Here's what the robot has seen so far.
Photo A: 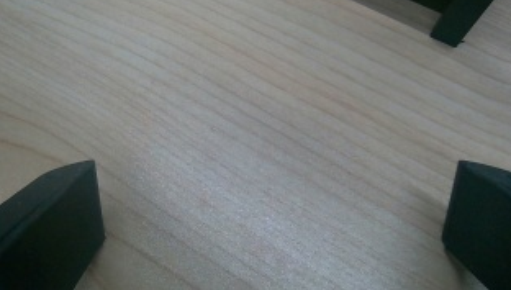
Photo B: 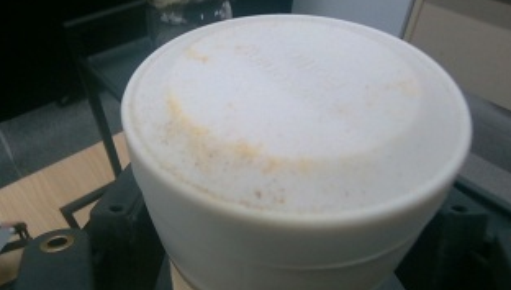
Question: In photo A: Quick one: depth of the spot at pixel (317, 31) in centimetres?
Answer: 9.7 cm

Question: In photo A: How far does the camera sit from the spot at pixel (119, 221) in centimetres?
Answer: 7.0 cm

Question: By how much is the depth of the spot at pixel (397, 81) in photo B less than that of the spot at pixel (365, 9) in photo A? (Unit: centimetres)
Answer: 3.6 cm

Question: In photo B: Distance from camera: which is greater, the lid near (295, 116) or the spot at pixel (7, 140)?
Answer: the spot at pixel (7, 140)

